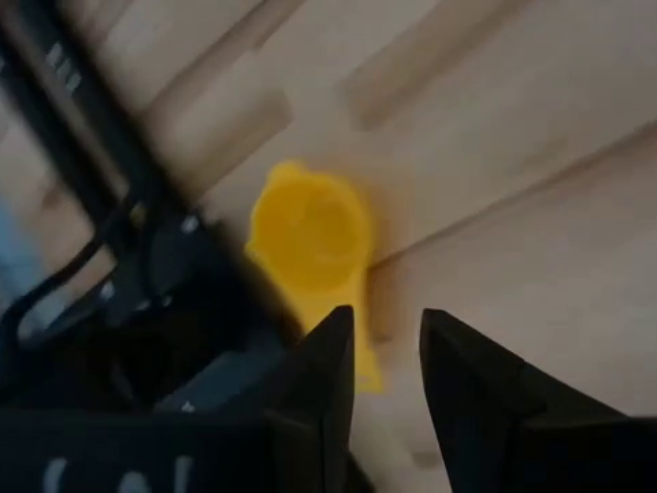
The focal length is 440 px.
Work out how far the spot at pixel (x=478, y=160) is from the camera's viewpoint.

21.3 cm

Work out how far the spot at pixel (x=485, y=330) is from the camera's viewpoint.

24.1 cm

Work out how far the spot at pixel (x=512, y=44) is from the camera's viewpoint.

19.1 cm

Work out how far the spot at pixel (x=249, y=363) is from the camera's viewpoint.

29.6 cm

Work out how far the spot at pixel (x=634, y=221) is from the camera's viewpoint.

19.2 cm

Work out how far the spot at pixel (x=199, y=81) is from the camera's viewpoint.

26.8 cm

